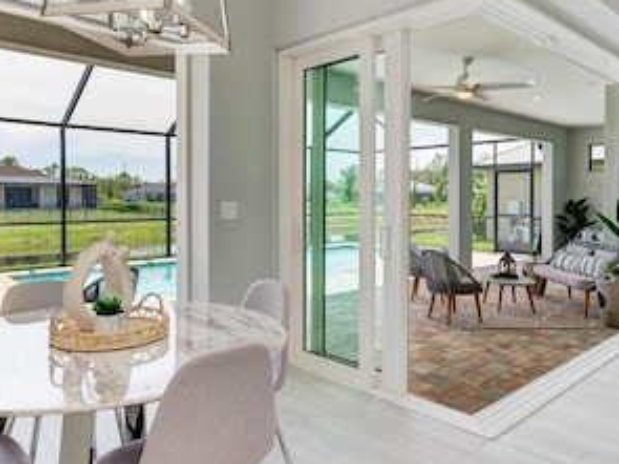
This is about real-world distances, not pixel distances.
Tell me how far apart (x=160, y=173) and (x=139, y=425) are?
587cm

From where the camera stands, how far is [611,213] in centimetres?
619

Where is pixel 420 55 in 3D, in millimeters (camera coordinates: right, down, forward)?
(1209, -1927, 5296)

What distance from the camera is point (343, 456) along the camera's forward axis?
2.46m

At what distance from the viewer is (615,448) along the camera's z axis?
2.51m

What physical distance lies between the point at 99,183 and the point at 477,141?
23.7ft

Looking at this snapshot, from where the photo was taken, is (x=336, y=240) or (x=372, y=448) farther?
(x=336, y=240)

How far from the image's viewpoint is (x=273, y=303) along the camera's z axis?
2333 millimetres

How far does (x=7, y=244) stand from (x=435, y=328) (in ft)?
17.3

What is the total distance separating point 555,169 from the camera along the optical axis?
10.3 metres

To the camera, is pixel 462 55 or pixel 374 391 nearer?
pixel 374 391

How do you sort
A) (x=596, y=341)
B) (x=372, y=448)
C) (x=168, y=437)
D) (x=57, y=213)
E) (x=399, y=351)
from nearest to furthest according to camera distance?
(x=168, y=437), (x=372, y=448), (x=399, y=351), (x=596, y=341), (x=57, y=213)

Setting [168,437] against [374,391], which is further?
[374,391]

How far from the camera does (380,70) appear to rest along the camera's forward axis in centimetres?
314

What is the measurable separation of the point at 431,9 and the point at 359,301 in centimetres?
181

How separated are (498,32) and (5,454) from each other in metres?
4.50

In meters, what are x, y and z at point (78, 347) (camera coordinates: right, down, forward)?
(-0.71, 0.34, 1.59)

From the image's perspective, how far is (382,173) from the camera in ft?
10.3

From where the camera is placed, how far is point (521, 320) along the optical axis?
543 centimetres

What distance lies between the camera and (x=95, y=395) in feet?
4.15

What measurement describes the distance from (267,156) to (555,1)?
2.05 m

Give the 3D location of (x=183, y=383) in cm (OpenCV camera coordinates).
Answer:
(-30, 35, 125)

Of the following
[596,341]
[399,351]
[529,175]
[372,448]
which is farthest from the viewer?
[529,175]
